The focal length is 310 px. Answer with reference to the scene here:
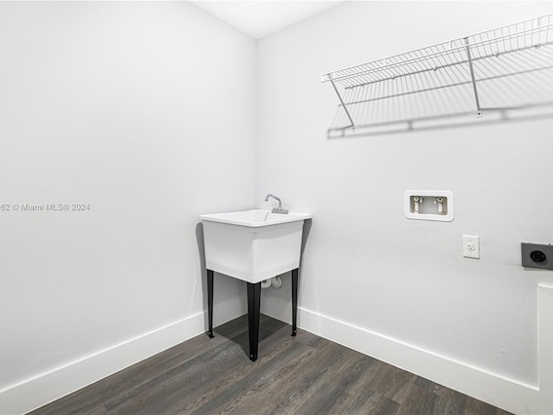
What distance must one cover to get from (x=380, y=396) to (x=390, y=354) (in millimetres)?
325

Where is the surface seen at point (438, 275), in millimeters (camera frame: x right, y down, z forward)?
(848, 354, 1624)

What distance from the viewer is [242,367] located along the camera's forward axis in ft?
5.74

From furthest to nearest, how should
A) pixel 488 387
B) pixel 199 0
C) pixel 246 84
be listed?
1. pixel 246 84
2. pixel 199 0
3. pixel 488 387

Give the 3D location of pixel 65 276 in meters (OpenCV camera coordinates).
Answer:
(-1.03, 0.34, 1.52)

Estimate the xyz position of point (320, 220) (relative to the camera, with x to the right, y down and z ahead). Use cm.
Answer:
(30, 9, 211)

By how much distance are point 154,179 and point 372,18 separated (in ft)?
5.26

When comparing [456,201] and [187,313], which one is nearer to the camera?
[456,201]

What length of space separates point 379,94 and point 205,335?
6.22 ft

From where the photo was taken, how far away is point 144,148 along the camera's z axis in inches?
71.0

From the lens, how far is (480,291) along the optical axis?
4.93 ft

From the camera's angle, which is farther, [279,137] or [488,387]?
[279,137]

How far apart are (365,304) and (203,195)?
1.27 metres

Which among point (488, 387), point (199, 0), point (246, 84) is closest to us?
point (488, 387)

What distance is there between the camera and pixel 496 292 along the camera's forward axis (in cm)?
146

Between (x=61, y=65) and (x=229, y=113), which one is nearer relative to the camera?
(x=61, y=65)

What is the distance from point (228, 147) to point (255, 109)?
431mm

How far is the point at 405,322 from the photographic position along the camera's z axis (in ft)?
5.74

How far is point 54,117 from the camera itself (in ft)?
4.79

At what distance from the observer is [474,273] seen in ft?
4.96

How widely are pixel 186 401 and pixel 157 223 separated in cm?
96

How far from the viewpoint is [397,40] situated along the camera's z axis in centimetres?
173

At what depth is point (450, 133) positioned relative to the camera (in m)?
1.56
